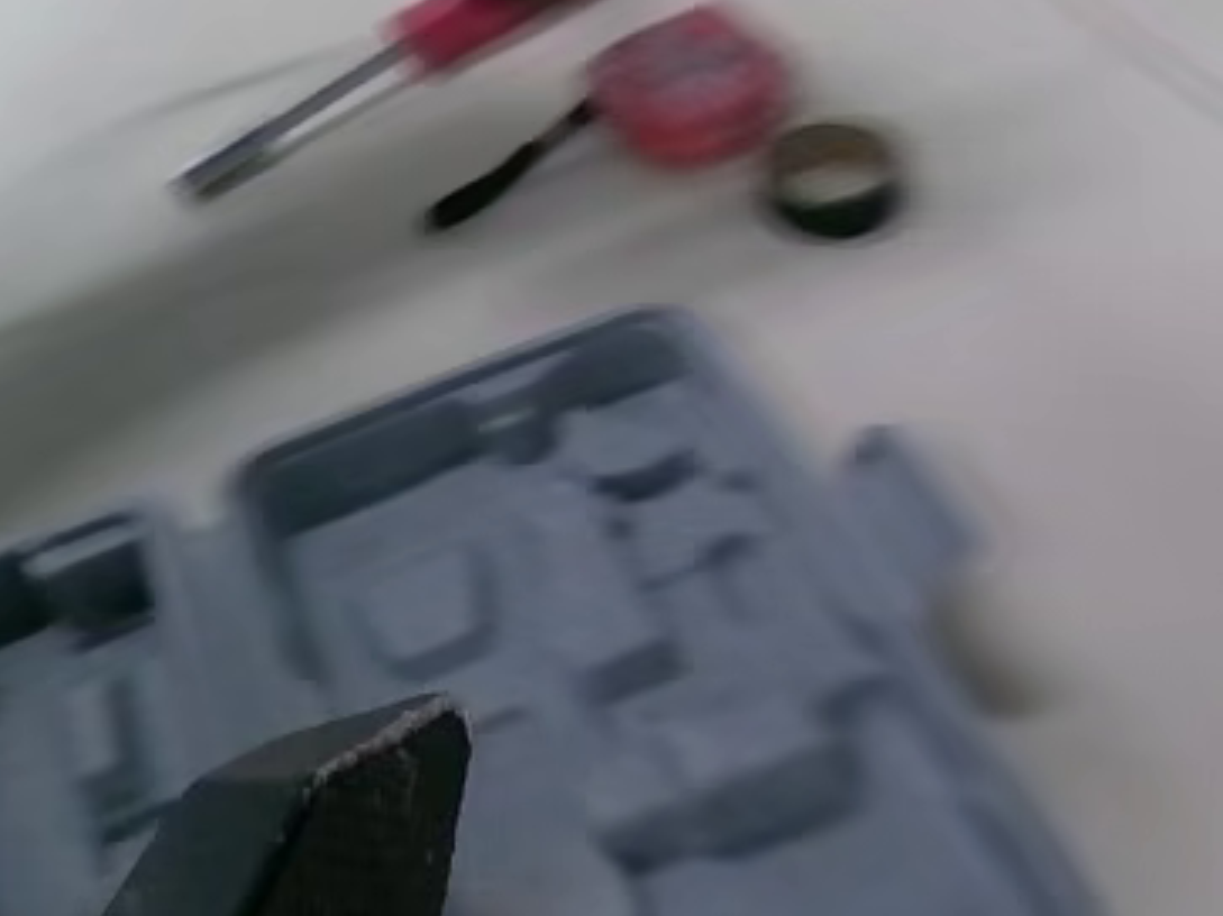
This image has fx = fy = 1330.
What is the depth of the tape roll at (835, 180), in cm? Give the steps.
True span ≈ 3.9 cm
Endpoints: (766, 180), (904, 180)
Span in pixels = 904 - 766 = 138 px
Distance from the camera = focal length × true span / span in pixels = 1330 × 3.9 / 138 = 37.6 cm
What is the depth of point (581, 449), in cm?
31.0
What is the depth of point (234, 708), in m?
0.268
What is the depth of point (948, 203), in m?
0.377
